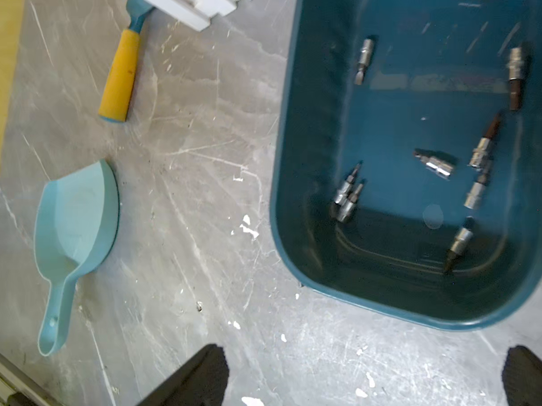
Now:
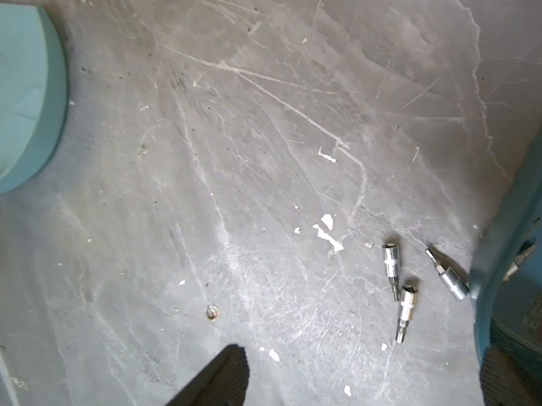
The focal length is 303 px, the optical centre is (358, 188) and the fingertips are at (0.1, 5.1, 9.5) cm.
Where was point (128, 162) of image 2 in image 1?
[147, 226]
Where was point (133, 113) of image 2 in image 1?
[147, 197]
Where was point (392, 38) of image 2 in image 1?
[255, 95]
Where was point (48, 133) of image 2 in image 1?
[110, 223]
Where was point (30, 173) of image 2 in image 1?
[106, 250]
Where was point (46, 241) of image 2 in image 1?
[118, 289]
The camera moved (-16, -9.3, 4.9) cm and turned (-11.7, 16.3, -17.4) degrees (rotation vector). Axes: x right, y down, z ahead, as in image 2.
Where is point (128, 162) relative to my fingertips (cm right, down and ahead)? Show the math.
In image 1: (147, 226)
Lens distortion: small
Without the rotation = (147, 226) rotated by (11.7, -16.3, 17.4) degrees = (-16, 64)
Parallax in x = -16 − 128 = -144 px
Pixels from centre = -16 − 358 = -374 px
Depth = (focal length × move right − pixels from centre × move ahead) ÷ parallax = (303 × (-16) − (-374) × 4.9) ÷ (-144) = (-4848 − (-1832.6)) ÷ (-144) = -3015.4 ÷ (-144) = 20.9 cm
Right of the camera ≈ -16.0 cm
Down from the camera ≈ -1.7 cm
Offset = (right, down, depth) − fingertips = (-16.0, -1.7, 20.9) − (0.1, 5.1, 9.5) = (-16.1, -6.8, 11.4) cm
Between the fingers? no
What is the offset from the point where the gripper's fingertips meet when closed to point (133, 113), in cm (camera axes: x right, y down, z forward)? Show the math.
In image 1: (147, 197)
Lens distortion: small
Without the rotation = (147, 197) rotated by (11.7, -16.3, 17.4) degrees = (-11, 24)
Parallax in x = -11 − 133 = -144 px
Pixels from centre = -11 − 358 = -369 px
Depth = (focal length × move right − pixels from centre × move ahead) ÷ parallax = (303 × (-16) − (-369) × 4.9) ÷ (-144) = (-4848 − (-1808.1)) ÷ (-144) = -3039.9 ÷ (-144) = 21.1 cm
Right of the camera ≈ -15.8 cm
Down from the camera ≈ -4.9 cm
Offset = (right, down, depth) − fingertips = (-15.8, -4.9, 21.1) − (0.1, 5.1, 9.5) = (-15.9, -10.0, 11.6) cm
Between the fingers? no
